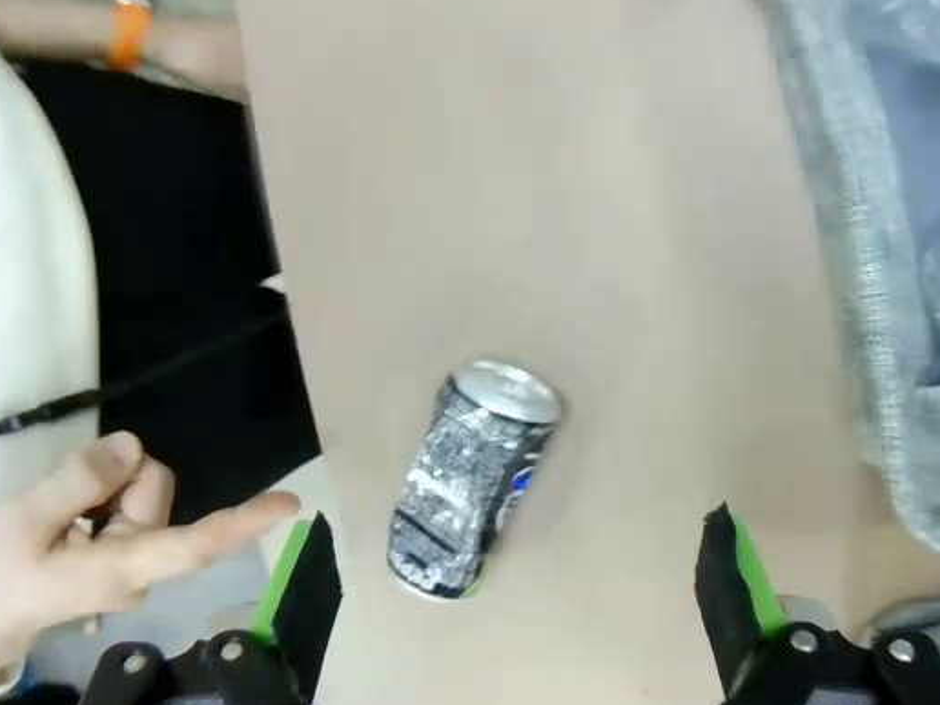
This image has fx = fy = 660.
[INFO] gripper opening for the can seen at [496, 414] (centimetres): 5.2
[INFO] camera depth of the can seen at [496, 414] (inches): 10.6
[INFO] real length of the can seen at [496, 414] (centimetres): 11.8
